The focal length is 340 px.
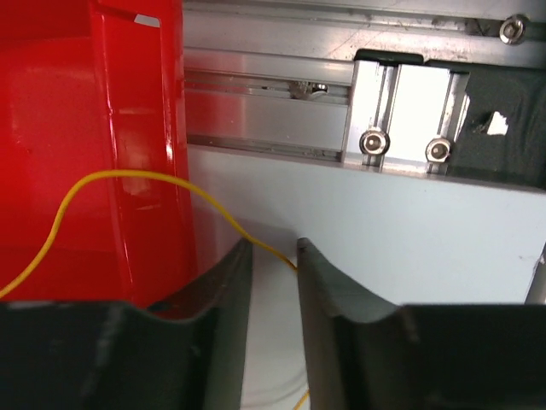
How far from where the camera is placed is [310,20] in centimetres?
16.7

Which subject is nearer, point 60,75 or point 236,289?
point 236,289

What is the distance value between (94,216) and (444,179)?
6.33 inches

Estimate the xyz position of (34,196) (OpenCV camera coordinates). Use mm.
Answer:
(-120, -5, 164)

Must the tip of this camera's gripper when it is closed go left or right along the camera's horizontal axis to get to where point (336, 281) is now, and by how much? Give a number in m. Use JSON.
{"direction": "right", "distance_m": 0.018}

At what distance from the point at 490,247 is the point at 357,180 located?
0.206 feet

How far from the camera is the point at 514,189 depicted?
136mm

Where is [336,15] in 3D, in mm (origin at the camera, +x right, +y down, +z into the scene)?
(30, -96, 165)

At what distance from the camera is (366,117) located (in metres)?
0.150

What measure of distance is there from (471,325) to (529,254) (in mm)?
136

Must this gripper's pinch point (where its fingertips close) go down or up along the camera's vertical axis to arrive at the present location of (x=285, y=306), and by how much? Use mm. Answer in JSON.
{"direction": "down", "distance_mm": 31}

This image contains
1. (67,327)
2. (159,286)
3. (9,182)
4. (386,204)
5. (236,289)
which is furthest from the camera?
(9,182)

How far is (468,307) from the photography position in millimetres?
35

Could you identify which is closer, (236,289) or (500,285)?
(236,289)

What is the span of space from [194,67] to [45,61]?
64 mm

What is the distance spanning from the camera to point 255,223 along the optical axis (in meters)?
0.152

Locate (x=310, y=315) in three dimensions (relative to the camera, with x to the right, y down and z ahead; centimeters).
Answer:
(0.9, 3.0, 9.3)

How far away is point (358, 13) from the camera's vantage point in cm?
16.4

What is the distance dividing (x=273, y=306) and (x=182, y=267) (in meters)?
0.055

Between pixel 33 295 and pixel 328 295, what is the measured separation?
12.5 cm

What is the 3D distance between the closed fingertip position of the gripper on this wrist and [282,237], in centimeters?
0.6

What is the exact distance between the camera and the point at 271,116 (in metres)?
0.156

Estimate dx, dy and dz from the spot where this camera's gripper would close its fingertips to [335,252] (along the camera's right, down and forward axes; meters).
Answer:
(0.028, 0.003, 0.001)

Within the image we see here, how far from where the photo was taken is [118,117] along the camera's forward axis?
0.105 m

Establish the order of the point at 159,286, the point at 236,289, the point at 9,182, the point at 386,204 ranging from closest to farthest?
the point at 236,289 < the point at 159,286 < the point at 386,204 < the point at 9,182

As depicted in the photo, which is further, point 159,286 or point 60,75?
point 60,75

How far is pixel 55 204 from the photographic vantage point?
163 mm
